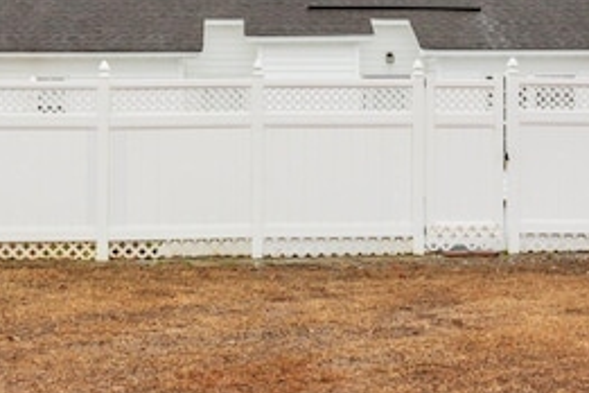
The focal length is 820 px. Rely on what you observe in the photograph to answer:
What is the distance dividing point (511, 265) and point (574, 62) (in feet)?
24.6

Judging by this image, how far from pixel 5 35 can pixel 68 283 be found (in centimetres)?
764

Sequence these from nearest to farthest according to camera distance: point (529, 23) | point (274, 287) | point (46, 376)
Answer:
point (46, 376) → point (274, 287) → point (529, 23)

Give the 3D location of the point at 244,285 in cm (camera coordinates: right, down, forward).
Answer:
(-46, 81, 765)

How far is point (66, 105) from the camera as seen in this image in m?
8.68

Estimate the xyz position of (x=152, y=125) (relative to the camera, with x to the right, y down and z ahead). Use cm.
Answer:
(-151, -76, 869)

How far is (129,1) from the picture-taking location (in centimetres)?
1485

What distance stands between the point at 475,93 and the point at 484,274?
6.69ft

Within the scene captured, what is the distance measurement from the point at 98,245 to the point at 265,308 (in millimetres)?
2777

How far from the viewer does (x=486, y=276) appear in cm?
803

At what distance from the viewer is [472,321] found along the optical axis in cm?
625

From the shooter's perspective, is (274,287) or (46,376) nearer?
(46,376)

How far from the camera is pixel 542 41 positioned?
1460 centimetres

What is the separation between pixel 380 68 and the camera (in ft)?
49.4

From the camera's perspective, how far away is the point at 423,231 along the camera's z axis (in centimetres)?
900

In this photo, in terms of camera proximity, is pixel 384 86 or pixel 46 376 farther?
pixel 384 86

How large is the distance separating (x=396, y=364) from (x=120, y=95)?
479 cm

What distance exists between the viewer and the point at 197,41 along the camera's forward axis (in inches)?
550

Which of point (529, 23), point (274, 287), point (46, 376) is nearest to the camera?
point (46, 376)

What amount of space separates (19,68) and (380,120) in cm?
775

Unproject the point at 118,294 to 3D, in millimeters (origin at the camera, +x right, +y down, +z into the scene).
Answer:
(-1545, 850, 7287)

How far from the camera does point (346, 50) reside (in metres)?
14.6
